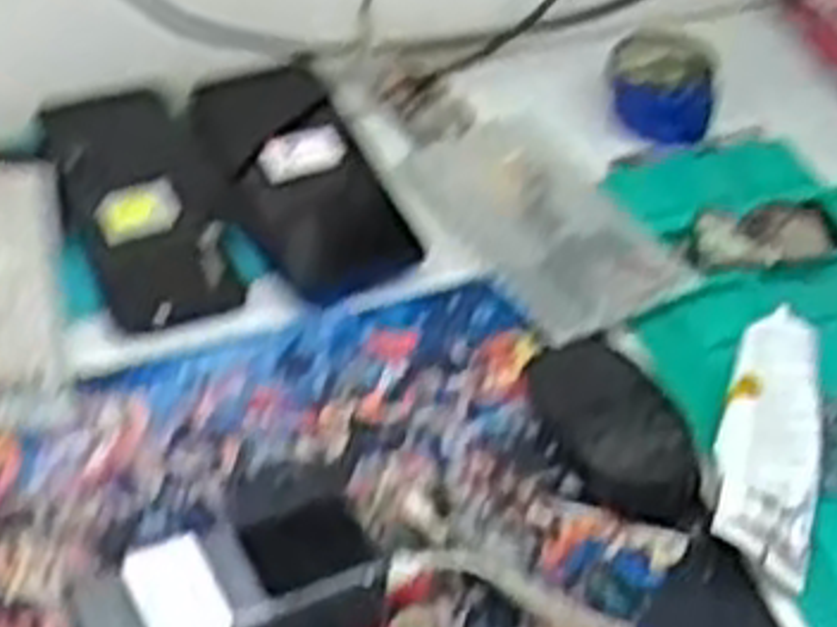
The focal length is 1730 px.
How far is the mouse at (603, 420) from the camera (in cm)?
83.2
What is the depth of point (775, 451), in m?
0.82
